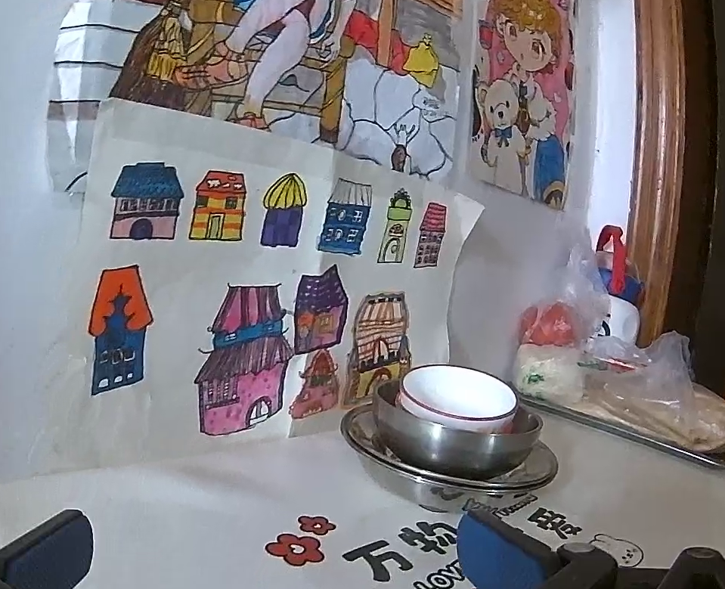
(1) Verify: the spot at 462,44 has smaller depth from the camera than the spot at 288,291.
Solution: Nope.
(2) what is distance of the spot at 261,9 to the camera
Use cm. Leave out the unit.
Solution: 36.5
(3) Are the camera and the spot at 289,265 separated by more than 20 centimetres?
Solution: Yep.
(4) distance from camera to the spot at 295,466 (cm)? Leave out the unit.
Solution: 39.1
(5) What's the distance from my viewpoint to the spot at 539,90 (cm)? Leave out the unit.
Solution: 65.8
